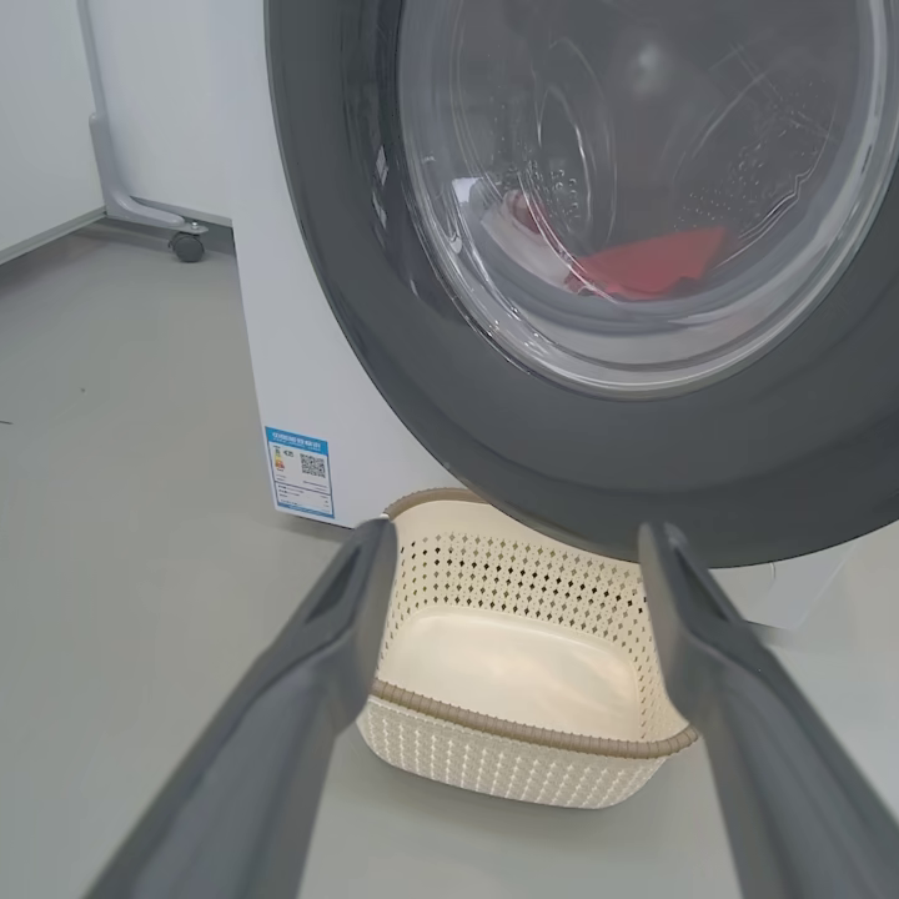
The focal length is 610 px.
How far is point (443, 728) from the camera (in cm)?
40.2
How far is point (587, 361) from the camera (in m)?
0.489
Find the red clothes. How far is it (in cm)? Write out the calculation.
Position in the image: (647, 264)
Edge pixels: (593, 281), (717, 252)
Apparent size = sqrt((717 - 593)^2 + (281 - 252)^2) = 127 px
True size: about 9.9 cm
Distance from the camera = focal length * true size / apparent size = 610 * 9.9 / 127 = 47.6 cm
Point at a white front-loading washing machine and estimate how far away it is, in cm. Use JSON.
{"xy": [291, 350], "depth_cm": 54.2}
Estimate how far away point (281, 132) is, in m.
0.409
